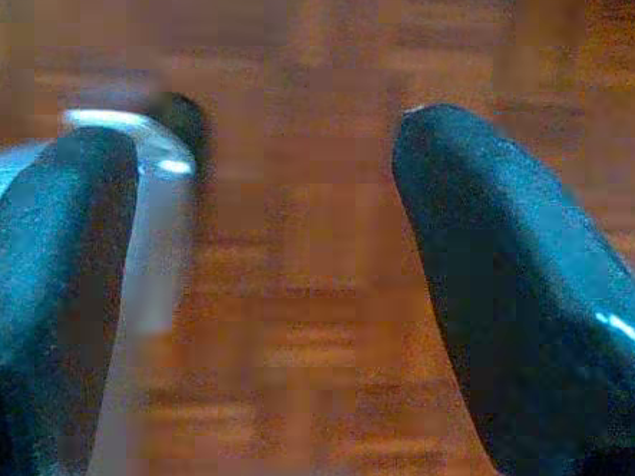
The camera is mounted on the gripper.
**Compute the depth of point <91, 189> in camera coordinates. Report lengths in cm.**
~6.8 cm

**Compute the depth of point <456, 192> in camera coordinates. Report lengths in cm.**
~7.7 cm

**Compute the depth of point <270, 103> in camera coordinates. Report lengths in cm.**
~62.1 cm

**Compute the depth of point <422, 182> in camera coordinates. Report lengths in cm.**
~9.1 cm

